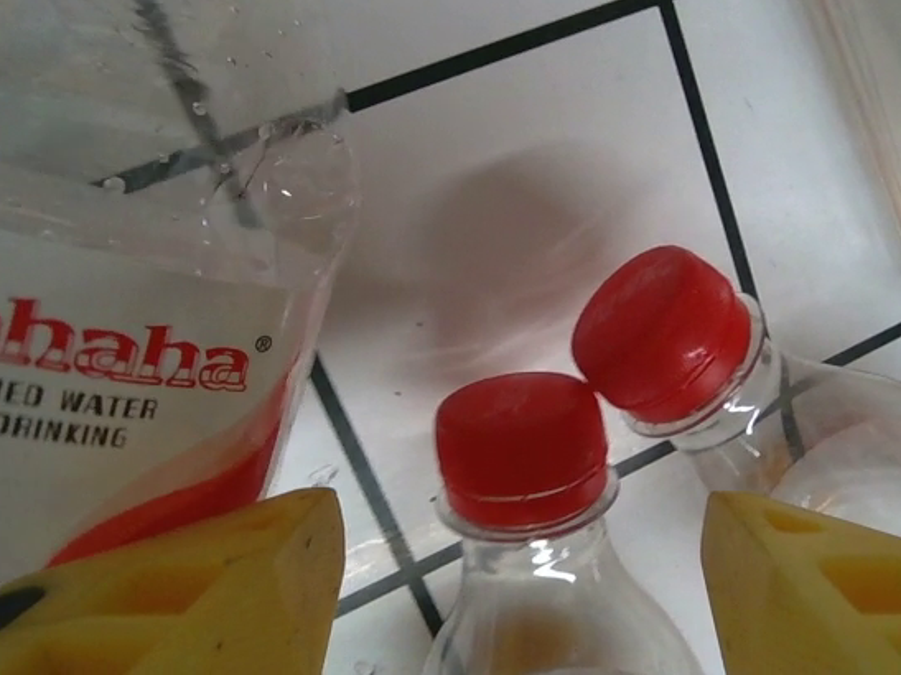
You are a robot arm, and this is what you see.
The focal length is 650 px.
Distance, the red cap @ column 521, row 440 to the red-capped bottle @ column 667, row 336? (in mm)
Somewhere around 29 mm.
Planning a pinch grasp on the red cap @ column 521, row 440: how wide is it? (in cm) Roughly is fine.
It measures about 3 cm.
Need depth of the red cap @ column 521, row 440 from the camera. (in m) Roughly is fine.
Roughly 0.10 m.
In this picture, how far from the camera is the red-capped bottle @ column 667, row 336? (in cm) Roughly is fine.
10 cm or so.
